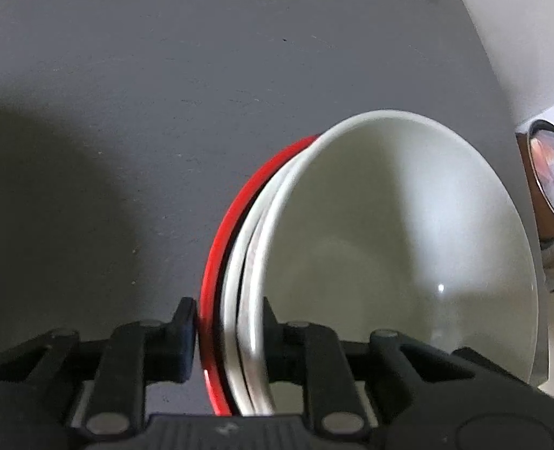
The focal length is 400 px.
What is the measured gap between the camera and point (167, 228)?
0.727 ft

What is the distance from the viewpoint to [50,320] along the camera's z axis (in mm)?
185

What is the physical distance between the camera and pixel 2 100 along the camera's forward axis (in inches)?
7.66

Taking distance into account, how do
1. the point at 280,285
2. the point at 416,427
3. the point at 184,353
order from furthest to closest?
1. the point at 280,285
2. the point at 184,353
3. the point at 416,427

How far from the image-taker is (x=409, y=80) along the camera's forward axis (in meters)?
0.34

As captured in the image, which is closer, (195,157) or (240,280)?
(240,280)

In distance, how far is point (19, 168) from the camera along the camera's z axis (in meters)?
0.19

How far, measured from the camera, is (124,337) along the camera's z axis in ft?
0.29

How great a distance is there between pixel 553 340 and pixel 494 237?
45.4cm

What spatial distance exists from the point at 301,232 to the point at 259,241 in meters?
0.07

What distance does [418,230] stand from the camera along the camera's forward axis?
0.632ft

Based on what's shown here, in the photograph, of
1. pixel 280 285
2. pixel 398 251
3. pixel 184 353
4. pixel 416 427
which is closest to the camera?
pixel 416 427

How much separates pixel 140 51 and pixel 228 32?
0.07 m

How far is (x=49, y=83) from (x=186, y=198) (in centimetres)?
11.7

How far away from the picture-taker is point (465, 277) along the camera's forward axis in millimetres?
188

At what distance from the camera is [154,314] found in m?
0.21

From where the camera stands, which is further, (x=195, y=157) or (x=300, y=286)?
(x=195, y=157)

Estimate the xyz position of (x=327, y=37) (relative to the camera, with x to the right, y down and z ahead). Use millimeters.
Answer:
(46, -156, 308)

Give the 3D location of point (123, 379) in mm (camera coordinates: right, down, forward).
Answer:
(-30, 31, 71)

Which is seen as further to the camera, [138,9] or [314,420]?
[138,9]

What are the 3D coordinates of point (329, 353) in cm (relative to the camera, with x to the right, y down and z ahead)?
(1.3, 3.0, 8.8)

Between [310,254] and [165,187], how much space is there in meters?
0.10

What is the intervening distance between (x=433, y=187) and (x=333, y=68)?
0.544 feet
